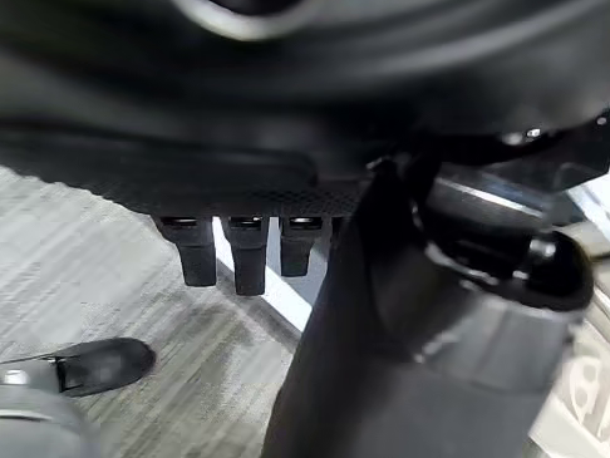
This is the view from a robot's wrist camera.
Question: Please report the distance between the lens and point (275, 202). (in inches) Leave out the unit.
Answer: 3.5

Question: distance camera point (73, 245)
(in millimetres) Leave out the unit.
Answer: 532

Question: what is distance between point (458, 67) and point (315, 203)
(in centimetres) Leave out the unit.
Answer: 4.7

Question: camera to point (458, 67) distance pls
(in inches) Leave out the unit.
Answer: 2.0

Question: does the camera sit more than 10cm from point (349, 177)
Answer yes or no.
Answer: no

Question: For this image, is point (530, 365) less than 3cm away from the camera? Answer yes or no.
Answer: no

